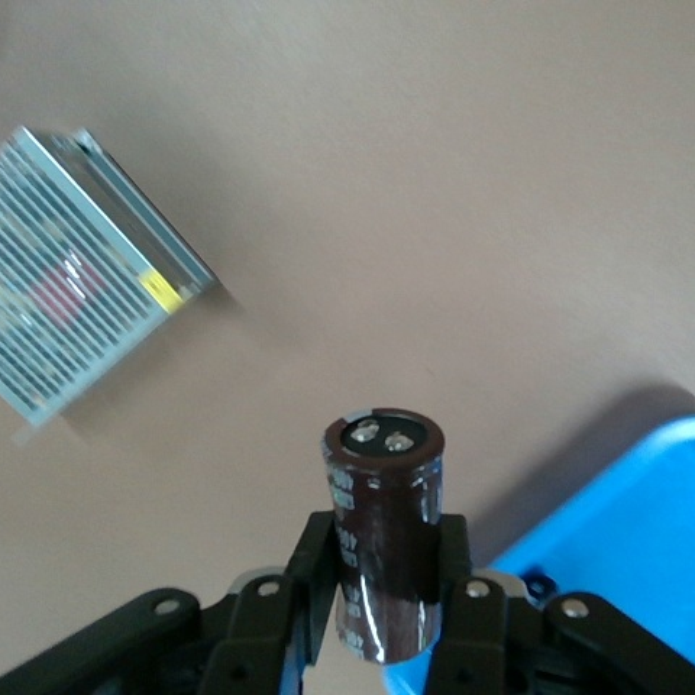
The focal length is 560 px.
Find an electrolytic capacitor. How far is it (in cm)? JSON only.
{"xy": [384, 487], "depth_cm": 12.7}
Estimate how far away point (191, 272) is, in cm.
29.4
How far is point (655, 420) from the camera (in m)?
0.327
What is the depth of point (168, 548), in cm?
35.0
